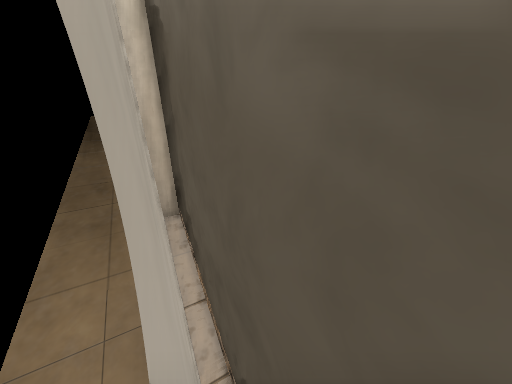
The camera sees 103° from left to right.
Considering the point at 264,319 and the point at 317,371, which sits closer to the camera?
the point at 317,371

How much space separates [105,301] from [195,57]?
1080 mm

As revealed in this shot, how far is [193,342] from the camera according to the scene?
0.825m

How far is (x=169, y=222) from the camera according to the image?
1.339 metres

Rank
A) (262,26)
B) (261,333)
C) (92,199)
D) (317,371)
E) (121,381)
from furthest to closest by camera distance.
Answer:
(92,199) → (121,381) → (261,333) → (317,371) → (262,26)

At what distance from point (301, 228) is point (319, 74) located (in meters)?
0.109

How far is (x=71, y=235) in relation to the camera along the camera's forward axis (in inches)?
46.66

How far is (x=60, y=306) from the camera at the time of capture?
0.885m

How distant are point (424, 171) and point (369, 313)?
9.0 centimetres

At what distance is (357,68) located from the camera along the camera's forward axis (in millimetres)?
99

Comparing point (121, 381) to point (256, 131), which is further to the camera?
point (121, 381)

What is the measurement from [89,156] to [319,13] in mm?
2411

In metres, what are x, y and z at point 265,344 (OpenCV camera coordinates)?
(0.014, 0.229, 0.309)

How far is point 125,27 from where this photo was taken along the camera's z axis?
2.619ft

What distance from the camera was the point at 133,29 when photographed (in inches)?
31.94

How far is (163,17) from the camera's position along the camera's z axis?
20.15 inches

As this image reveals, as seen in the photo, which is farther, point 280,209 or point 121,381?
point 121,381

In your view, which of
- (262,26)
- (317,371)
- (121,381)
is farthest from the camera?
(121,381)

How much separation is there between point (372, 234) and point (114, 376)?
103.9cm

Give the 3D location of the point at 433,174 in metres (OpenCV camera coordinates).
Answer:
(0.070, -0.007, 0.081)

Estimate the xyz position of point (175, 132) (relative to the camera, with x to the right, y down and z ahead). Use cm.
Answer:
(-29.1, -21.5, 74.4)

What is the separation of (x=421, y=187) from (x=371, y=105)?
43 millimetres

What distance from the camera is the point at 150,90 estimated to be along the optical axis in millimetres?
947
